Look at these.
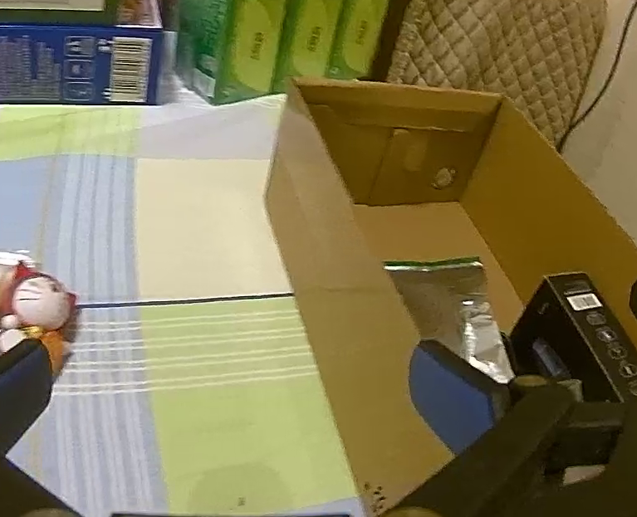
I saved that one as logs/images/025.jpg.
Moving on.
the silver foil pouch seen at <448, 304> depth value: 0.437 m
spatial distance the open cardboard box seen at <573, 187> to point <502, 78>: 0.497 m
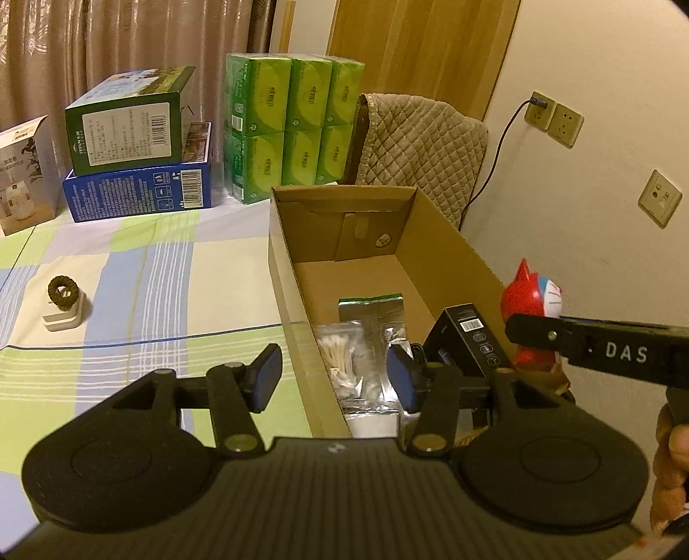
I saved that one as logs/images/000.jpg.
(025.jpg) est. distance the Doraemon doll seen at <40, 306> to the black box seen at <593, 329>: 0.374 m
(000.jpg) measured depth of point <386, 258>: 0.513 m
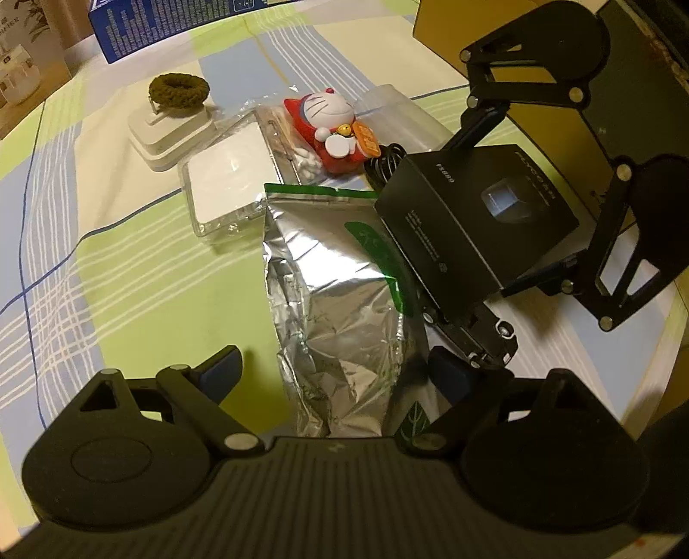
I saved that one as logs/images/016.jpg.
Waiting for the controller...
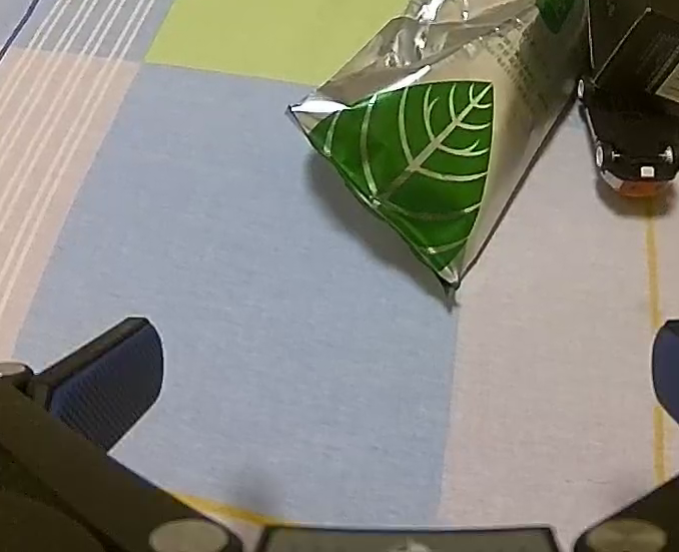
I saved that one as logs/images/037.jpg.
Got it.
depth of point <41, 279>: 0.259 m
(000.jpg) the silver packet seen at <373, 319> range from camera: 0.357 m
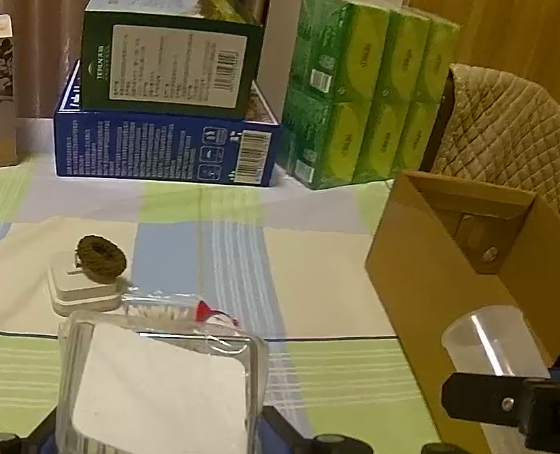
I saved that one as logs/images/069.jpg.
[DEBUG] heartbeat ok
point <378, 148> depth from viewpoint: 0.739 m
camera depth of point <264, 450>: 0.125 m
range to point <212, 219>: 0.586 m
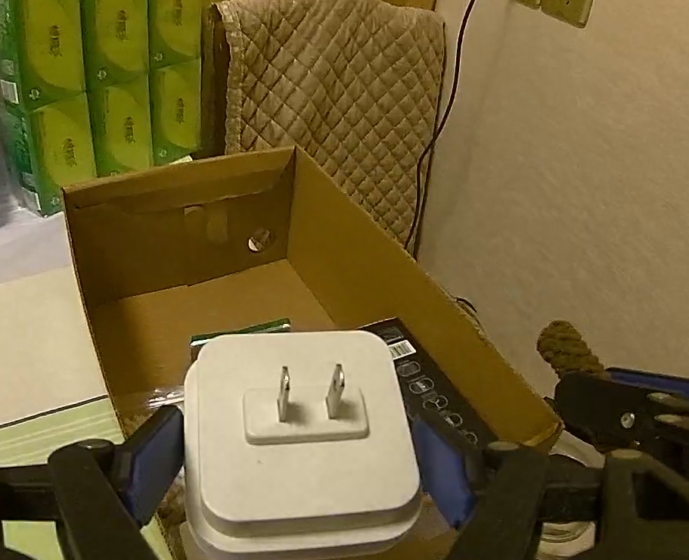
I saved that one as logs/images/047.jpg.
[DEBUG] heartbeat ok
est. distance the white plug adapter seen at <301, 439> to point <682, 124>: 0.684 m
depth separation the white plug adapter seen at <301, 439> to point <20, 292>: 0.344 m
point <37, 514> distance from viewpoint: 0.083 m
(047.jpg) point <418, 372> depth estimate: 0.368 m
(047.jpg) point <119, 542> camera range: 0.066 m
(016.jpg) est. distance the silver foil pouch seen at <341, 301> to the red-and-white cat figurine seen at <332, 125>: 0.123 m
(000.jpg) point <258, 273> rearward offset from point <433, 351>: 0.082 m
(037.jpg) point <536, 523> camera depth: 0.216 m
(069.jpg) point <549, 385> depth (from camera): 0.143 m
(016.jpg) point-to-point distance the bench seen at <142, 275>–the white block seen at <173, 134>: 0.106 m
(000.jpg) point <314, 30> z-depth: 0.606 m
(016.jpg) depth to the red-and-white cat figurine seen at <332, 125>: 0.199 m
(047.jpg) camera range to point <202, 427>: 0.131 m
